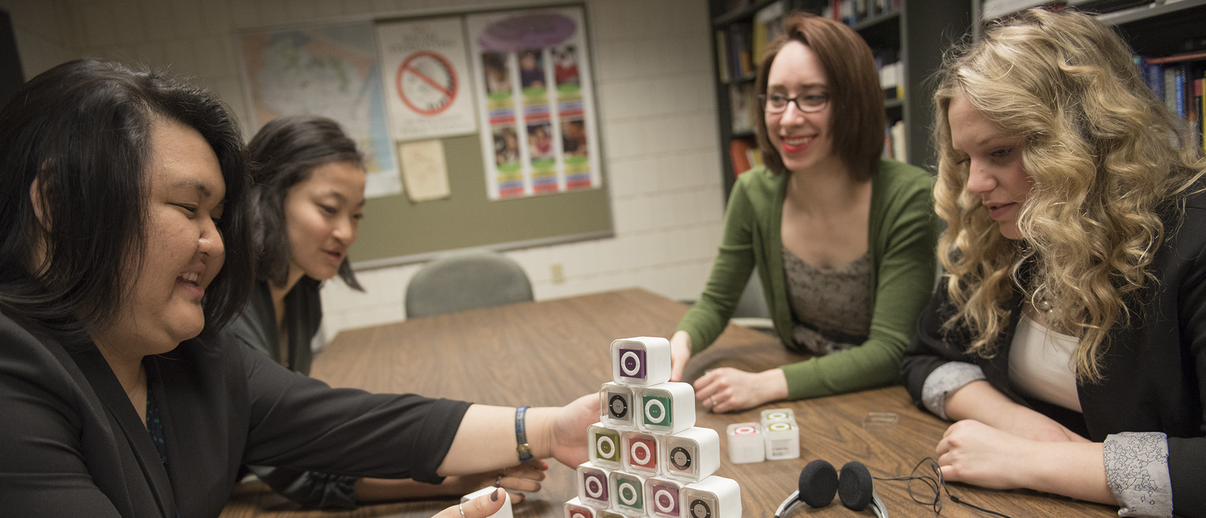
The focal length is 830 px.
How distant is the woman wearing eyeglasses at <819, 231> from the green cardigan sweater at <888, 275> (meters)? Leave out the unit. 0.16
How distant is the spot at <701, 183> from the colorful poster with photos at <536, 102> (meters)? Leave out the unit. 0.71
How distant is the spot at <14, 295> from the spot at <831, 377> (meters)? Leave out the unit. 1.11
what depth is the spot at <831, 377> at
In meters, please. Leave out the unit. 1.32
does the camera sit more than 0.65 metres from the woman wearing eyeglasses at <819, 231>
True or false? true
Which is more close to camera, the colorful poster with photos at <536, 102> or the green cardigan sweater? green cardigan sweater
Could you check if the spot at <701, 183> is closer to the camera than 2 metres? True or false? false
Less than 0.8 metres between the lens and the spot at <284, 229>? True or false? false
